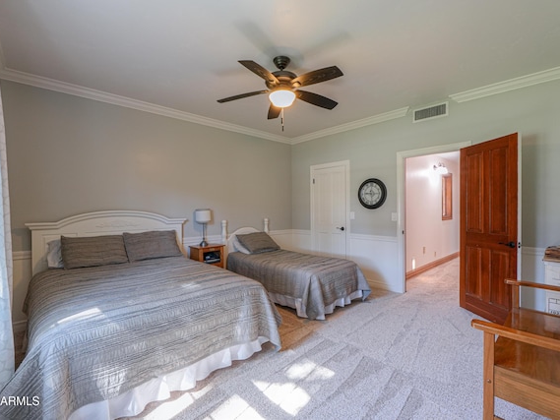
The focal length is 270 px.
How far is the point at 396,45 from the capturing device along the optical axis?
2330 millimetres

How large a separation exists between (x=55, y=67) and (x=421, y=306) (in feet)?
16.3

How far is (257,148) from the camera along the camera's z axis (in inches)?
196

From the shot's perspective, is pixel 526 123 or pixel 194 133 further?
pixel 194 133

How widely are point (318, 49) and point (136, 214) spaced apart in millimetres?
2963

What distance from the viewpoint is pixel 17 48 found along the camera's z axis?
2.43 m

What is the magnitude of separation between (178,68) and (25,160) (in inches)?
77.2

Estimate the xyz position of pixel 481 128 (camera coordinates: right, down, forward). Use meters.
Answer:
(2.48, -1.00, 3.25)

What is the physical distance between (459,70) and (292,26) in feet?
6.16

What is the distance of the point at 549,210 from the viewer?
2803 mm

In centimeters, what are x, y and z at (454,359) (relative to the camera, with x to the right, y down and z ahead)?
(149, 127, 226)

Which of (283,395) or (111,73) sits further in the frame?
(111,73)

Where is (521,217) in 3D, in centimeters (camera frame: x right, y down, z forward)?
(260, 8, 284)

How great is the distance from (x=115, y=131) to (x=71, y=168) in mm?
693

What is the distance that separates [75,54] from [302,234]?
4.22 meters

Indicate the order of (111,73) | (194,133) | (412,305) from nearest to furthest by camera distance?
1. (111,73)
2. (412,305)
3. (194,133)

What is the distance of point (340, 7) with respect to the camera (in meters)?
1.90

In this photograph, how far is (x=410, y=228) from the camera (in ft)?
16.3

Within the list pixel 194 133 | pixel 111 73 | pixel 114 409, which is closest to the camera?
pixel 114 409

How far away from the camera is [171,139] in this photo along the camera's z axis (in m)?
3.95

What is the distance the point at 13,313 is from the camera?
9.42 feet

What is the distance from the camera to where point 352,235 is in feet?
15.1

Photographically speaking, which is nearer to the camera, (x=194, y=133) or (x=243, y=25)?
(x=243, y=25)
